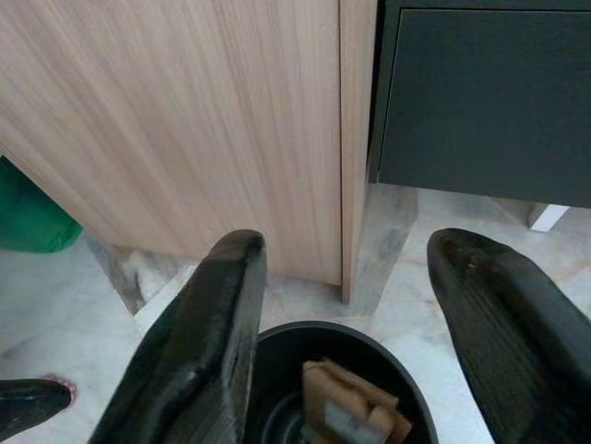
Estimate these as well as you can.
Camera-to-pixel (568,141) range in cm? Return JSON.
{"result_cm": 51.2}
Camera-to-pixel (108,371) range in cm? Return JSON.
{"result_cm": 79.7}
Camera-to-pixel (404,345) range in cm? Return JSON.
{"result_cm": 75.1}
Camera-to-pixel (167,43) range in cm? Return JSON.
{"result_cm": 34.3}
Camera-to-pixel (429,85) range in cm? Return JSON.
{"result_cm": 49.0}
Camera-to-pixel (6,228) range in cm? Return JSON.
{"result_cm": 89.0}
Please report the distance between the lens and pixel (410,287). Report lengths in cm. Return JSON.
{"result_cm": 81.3}
